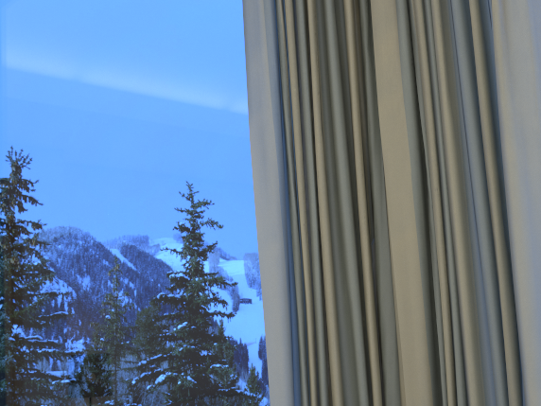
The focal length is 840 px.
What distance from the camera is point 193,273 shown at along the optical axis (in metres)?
1.65

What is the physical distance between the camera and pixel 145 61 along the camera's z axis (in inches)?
68.2

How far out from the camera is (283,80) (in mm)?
1588

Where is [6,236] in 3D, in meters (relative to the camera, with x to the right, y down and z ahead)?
(-0.53, 0.07, 1.70)

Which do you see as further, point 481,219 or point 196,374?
point 196,374

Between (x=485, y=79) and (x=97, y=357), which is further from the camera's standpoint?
(x=97, y=357)

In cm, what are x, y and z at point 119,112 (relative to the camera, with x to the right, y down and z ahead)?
(-31, -18, 172)

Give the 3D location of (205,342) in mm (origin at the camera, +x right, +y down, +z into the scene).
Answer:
(-126, 271, 1626)

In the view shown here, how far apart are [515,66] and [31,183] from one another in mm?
969

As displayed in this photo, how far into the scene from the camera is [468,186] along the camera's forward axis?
4.61 feet

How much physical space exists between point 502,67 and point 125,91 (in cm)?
78

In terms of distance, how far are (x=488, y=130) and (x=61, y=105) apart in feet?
2.85

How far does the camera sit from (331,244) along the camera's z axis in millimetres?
1521

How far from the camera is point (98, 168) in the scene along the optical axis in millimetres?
1703

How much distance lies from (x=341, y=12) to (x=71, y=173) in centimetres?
63

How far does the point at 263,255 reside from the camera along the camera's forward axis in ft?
4.94

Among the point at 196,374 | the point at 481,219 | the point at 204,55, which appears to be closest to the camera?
the point at 481,219

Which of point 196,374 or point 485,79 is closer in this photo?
point 485,79

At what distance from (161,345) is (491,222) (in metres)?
0.68

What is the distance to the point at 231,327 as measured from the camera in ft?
5.34

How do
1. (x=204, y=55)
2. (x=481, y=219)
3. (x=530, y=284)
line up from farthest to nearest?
(x=204, y=55), (x=481, y=219), (x=530, y=284)

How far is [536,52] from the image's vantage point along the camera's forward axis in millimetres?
1313

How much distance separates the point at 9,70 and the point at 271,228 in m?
0.67
